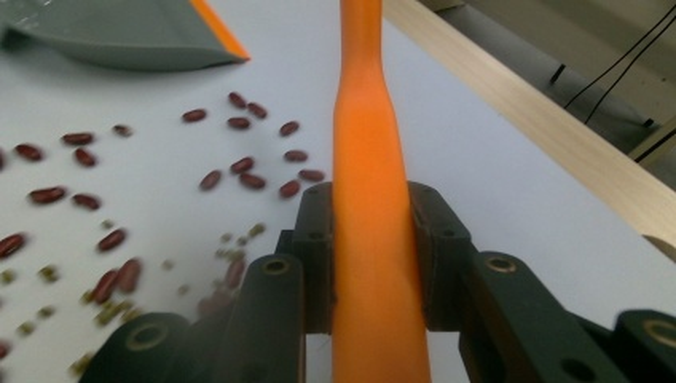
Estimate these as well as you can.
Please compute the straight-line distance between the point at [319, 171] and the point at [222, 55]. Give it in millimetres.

~127 millimetres

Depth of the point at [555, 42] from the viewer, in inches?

~47 inches

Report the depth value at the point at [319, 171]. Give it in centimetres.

~22 centimetres

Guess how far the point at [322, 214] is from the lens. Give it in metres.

~0.09 metres

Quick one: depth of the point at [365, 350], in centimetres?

~7 centimetres

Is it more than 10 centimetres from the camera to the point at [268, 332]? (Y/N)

N

